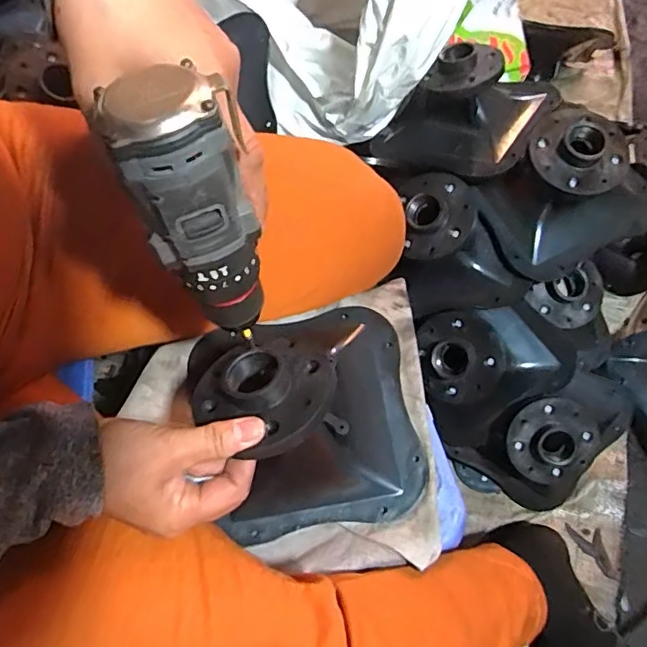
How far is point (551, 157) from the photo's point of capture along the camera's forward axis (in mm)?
538

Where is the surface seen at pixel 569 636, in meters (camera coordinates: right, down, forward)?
(0.252, 0.321, 0.548)

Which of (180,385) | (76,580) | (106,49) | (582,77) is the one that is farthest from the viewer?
(582,77)

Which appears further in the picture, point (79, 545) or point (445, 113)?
point (445, 113)

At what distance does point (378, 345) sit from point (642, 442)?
1.533 ft

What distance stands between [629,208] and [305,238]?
0.385 meters

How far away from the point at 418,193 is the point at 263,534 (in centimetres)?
36.9

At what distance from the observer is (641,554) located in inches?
26.10

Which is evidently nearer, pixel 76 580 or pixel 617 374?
pixel 76 580

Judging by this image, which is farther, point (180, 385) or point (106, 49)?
point (180, 385)

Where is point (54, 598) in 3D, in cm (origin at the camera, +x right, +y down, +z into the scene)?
(-14.4, 14.8, 28.6)

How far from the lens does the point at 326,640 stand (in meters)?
0.312

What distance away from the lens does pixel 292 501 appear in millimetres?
427

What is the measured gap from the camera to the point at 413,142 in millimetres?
665

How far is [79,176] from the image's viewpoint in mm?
413

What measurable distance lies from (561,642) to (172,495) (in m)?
0.476

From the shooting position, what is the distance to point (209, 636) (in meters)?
0.291

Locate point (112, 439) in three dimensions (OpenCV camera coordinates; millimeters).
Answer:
(-121, 66, 306)

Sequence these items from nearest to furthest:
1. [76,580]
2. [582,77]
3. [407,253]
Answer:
[76,580], [407,253], [582,77]

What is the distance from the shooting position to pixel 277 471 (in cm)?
43.5

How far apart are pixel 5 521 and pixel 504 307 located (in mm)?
503

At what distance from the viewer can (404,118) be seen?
0.657m

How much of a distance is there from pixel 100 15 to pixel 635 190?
1.910 feet
